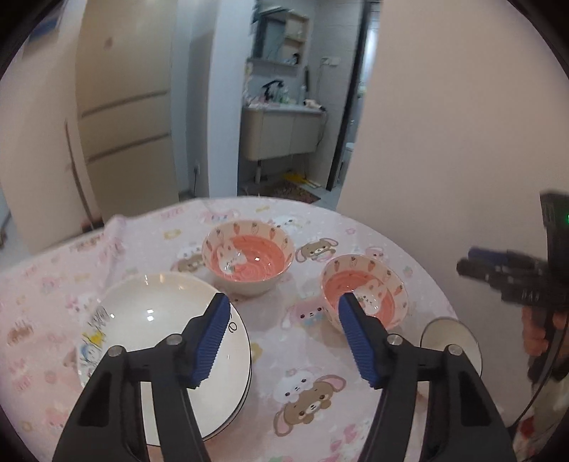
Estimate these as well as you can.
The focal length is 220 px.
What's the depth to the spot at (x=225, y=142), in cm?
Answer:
131.8 cm
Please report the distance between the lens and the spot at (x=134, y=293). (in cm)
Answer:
22.6 cm
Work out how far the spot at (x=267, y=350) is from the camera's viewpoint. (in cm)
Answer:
23.7 cm
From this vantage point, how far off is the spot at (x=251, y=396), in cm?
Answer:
18.9 cm
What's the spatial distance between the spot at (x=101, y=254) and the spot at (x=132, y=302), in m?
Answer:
0.169 m
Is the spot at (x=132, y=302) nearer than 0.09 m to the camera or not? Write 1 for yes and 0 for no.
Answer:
0
